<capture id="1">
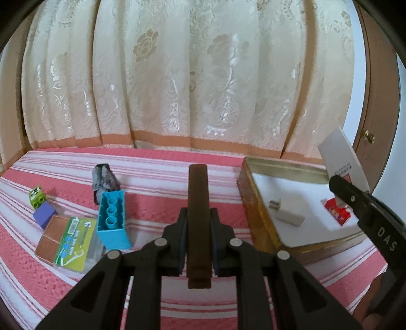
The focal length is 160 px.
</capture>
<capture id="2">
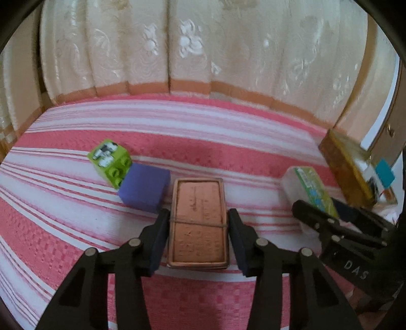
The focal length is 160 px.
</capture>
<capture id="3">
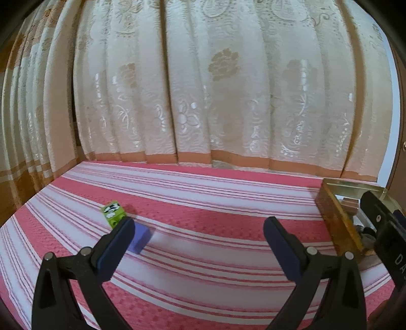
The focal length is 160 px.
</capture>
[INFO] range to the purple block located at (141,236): 179 millimetres.
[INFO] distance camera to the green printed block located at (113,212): 201 millimetres.
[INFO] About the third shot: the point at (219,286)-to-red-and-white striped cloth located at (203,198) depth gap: 153 millimetres.
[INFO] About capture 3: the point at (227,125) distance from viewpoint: 369 millimetres.
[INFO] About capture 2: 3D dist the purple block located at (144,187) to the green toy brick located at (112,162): 39 millimetres.
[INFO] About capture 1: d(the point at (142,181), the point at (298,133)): 420 millimetres.
